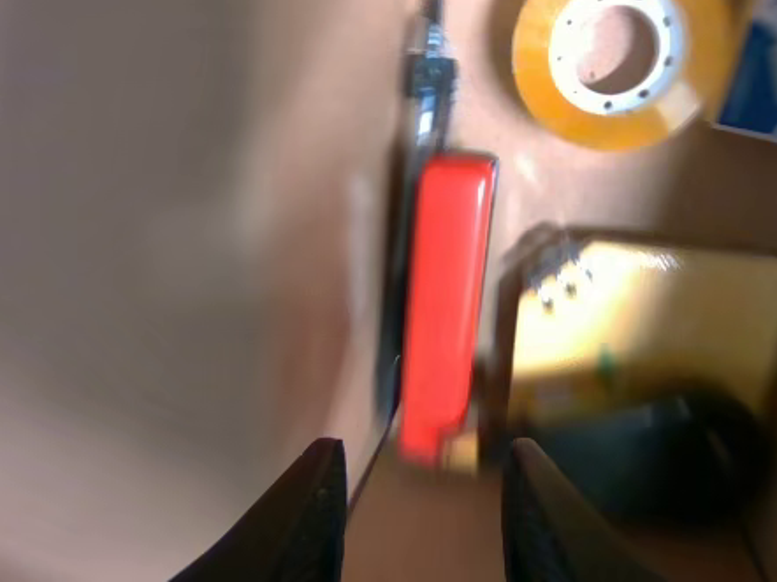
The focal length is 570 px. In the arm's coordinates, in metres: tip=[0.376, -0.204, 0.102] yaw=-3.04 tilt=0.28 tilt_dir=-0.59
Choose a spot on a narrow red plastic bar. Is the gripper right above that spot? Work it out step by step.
Narrow red plastic bar: pixel (447, 301)
Spot straight below the gripper: (472, 311)
Gap right in the image ≈ -0.008 m
Gap up in the image ≈ 0.003 m
Image right, in the arm's axes = (cos(yaw), sin(yaw)) = (cos(-3.04), sin(-3.04)) = (-0.995, -0.101)
Image up, in the arm's axes = (-sin(yaw), cos(yaw)) = (0.101, -0.995)
Move = gap right · image right + gap up · image up = -0.008 · (-0.995, -0.101) + 0.003 · (0.101, -0.995) = (0.008, -0.002) m
Goal = tip + move = (0.376, -0.204) + (0.008, -0.002) = (0.384, -0.206) m
Distance to move = √(0.008² + (-0.002)²) = 0.008 m
Lined up (within 0.02 m)? 0.008 < 0.02, so yes
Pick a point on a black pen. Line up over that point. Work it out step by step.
Black pen: pixel (424, 71)
Spot straight below the gripper: (472, 311)
Gap right in the image ≈ -0.021 m
Gap up in the image ≈ 0.068 m
Image right, in the arm's axes = (cos(yaw), sin(yaw)) = (cos(-3.04), sin(-3.04)) = (-0.995, -0.101)
Image up, in the arm's axes = (-sin(yaw), cos(yaw)) = (0.101, -0.995)
Move = gap right · image right + gap up · image up = -0.021 · (-0.995, -0.101) + 0.068 · (0.101, -0.995) = (0.028, -0.066) m
Goal = tip + move = (0.376, -0.204) + (0.028, -0.066) = (0.404, -0.270) m
Distance to move = √(0.028² + (-0.066)²) = 0.072 m
Lined up before the move (within 0.02 m)? 0.072 ≥ 0.02, so no
